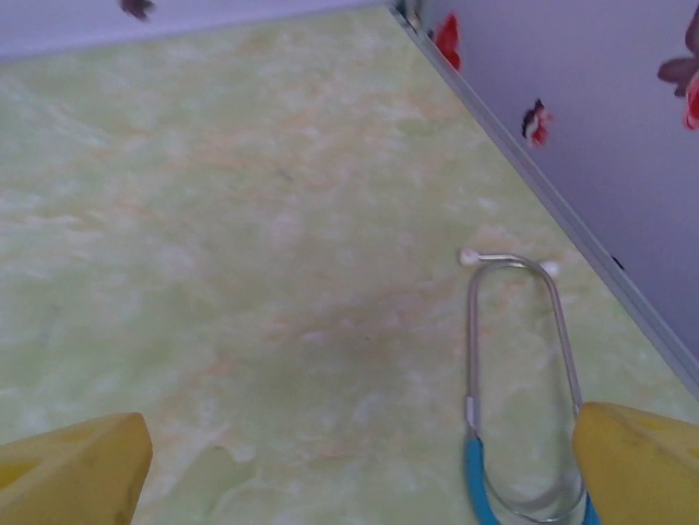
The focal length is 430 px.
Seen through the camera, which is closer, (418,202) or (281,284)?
(281,284)

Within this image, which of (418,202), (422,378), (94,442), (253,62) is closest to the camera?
(94,442)

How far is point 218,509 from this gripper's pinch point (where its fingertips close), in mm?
168

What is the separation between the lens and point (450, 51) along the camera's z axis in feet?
1.689

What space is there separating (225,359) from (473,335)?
0.156 meters

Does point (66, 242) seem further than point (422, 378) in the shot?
Yes

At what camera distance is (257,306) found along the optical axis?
278 millimetres

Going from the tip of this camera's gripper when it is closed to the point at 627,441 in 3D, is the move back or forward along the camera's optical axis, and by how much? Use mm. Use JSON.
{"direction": "back", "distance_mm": 17}

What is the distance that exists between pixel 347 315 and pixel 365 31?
1.114ft

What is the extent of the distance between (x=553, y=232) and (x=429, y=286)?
0.113 metres

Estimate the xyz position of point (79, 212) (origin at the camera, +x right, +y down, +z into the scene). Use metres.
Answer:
(-0.202, -0.037, 0.311)

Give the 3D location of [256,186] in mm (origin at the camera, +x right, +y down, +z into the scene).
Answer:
(-76, -60, 333)

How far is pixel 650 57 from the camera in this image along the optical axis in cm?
29.8

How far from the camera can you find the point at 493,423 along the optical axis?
24.5 centimetres

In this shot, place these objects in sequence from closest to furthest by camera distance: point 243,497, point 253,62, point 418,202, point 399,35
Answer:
point 243,497, point 418,202, point 253,62, point 399,35

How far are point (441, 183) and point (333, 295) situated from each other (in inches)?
5.34

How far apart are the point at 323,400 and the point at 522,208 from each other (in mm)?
215

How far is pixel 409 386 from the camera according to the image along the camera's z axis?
0.839 feet

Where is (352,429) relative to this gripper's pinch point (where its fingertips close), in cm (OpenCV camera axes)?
(-0.2, 5.8, 14.8)

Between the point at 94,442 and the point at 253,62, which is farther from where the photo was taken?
the point at 253,62

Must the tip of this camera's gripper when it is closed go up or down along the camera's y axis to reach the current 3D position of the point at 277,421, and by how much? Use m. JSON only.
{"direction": "down", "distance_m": 0.053}

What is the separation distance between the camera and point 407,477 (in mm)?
229

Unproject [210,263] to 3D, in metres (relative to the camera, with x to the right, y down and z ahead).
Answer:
(-0.098, 0.000, 0.294)

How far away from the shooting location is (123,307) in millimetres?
272

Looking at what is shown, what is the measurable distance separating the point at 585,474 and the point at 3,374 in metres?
0.298

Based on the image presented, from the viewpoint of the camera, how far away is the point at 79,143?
347 mm

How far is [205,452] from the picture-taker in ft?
0.754
